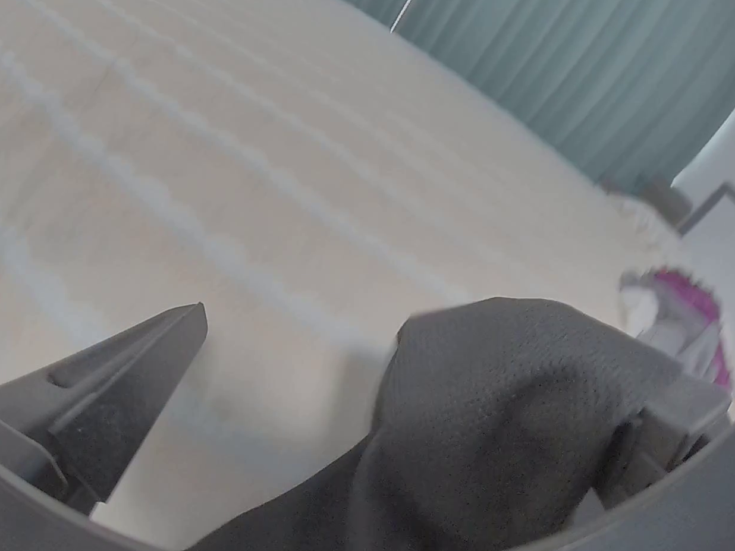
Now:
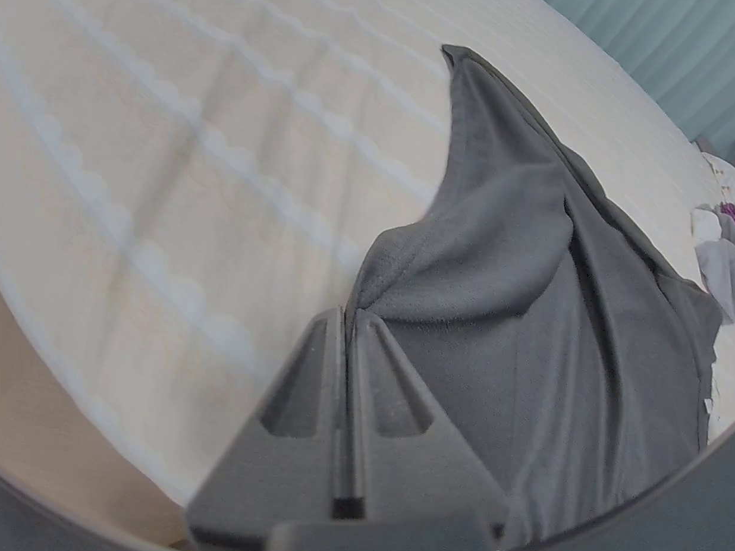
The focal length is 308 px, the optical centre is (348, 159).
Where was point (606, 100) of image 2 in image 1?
[501, 168]
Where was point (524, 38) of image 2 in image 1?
[385, 102]
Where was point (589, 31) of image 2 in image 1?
[480, 82]
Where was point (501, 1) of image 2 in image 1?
[366, 56]
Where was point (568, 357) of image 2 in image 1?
out of view
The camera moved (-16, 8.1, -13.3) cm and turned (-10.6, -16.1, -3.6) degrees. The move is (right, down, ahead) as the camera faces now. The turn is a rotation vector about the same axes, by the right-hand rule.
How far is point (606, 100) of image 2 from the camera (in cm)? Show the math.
In image 1: (501, 168)
Lens distortion: too large to triangulate
Estimated depth ≈ 54.4 cm
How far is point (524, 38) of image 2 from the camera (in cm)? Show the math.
In image 1: (385, 102)
Lens distortion: too large to triangulate
Estimated depth ≈ 53.2 cm
